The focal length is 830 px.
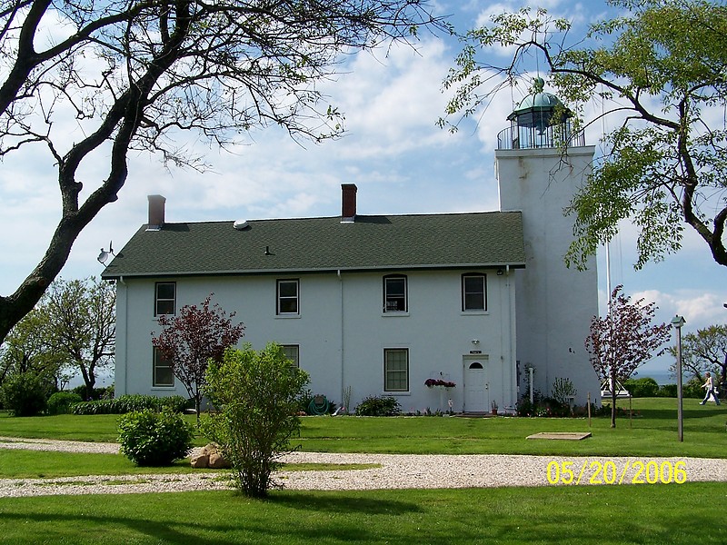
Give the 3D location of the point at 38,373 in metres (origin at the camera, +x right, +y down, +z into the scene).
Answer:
(-15.51, 4.84, 39.62)

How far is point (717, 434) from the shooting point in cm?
2048

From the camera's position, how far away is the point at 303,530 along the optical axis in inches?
364

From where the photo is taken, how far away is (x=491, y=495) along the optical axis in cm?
1162

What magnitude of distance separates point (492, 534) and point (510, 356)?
21084mm

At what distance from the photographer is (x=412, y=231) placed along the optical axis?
109 feet

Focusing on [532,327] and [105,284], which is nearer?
[532,327]

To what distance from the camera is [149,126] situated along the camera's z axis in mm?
10242

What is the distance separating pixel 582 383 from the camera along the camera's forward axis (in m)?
31.4

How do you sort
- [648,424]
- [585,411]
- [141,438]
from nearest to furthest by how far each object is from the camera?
[141,438], [648,424], [585,411]

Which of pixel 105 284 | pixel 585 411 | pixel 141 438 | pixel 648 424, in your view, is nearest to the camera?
pixel 141 438

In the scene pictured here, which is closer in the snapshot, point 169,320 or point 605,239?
point 605,239

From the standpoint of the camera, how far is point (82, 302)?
4253 centimetres

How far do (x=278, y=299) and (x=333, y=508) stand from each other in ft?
69.9

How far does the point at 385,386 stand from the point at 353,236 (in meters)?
6.29

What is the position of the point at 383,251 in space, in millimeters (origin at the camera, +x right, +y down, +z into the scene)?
(778, -812, 31562)

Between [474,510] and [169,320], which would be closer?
[474,510]

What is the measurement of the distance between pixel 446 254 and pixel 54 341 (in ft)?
73.8

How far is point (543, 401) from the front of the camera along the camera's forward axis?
30391 millimetres

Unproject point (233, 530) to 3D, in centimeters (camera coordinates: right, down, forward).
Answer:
(-143, 284, 911)

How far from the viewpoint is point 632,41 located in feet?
35.7

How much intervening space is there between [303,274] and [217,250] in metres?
4.16

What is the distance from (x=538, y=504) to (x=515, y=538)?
2.05 m
